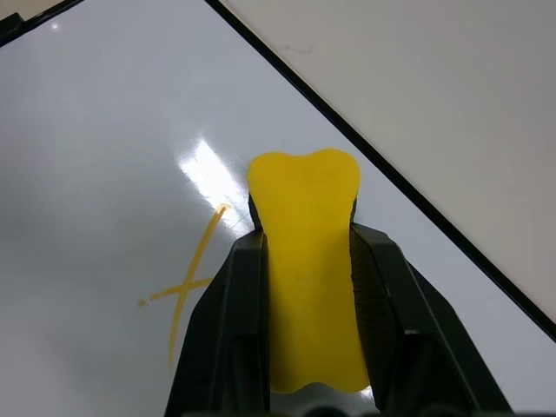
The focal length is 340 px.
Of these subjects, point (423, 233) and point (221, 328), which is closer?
point (221, 328)

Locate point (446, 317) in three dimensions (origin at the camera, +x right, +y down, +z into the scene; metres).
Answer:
(0.032, 0.021, 0.064)

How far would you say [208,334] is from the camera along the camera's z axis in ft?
0.204

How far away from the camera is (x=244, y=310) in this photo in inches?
2.55

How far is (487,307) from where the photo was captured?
0.102 metres

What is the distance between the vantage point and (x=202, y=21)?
0.142m

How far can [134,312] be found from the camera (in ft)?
0.354

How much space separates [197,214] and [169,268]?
21 millimetres

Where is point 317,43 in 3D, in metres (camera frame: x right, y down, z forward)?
(0.018, -0.067, 0.139)

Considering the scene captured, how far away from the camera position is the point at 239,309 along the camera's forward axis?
6.5 cm

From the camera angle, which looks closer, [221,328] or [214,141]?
[221,328]

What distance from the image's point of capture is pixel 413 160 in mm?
120

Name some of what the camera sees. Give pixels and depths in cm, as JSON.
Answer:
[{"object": "yellow eraser", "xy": [304, 261], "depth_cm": 8.9}]

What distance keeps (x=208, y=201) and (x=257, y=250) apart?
1.95 inches

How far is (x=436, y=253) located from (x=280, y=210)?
0.053m

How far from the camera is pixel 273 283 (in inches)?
3.37

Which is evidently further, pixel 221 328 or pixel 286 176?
pixel 286 176

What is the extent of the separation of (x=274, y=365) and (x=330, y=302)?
0.066 feet
